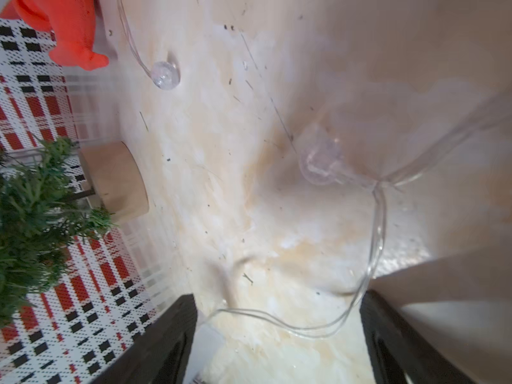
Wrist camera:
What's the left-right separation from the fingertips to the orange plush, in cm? 19.5 left
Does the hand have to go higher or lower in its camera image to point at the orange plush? up
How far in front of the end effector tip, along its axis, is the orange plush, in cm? 17.4
